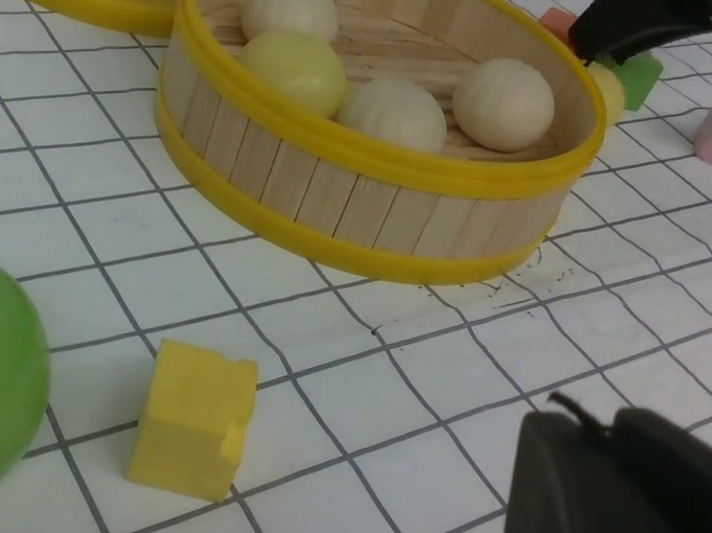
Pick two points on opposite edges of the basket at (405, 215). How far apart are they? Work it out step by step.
Actual size ≈ 19.4 cm
Opposite edges: (169, 44), (575, 179)
Size in pixels = √((575 − 169)² + (179 − 44)²) = 428 px
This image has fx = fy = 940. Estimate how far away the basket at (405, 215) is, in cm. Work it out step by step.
Depth = focal length × actual size ÷ size in pixels = 940 × 19.4 ÷ 428 = 42.6 cm
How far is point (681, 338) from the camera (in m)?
0.460
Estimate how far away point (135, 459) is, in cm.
30.2
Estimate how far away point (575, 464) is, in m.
0.100
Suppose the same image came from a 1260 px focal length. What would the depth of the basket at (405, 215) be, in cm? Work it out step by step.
Depth = focal length × actual size ÷ size in pixels = 1260 × 19.4 ÷ 428 = 57.1 cm
